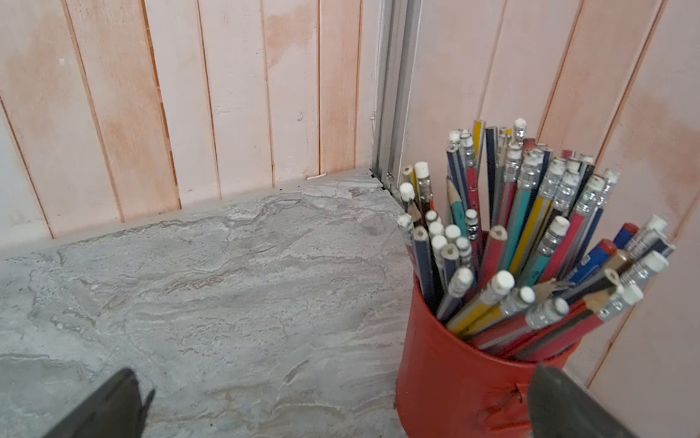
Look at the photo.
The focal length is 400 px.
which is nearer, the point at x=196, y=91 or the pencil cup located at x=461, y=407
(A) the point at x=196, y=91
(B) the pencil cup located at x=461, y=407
(B)
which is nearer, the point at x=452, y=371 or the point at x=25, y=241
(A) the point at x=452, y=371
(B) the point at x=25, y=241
(A)
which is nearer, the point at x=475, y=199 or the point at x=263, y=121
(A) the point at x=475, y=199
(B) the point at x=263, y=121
(A)
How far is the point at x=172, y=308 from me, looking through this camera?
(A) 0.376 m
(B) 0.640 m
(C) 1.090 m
(A)
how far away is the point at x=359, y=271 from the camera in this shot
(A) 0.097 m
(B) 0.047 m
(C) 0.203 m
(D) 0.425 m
(D)
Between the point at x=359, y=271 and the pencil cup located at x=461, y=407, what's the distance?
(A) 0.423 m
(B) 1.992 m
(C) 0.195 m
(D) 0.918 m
(C)
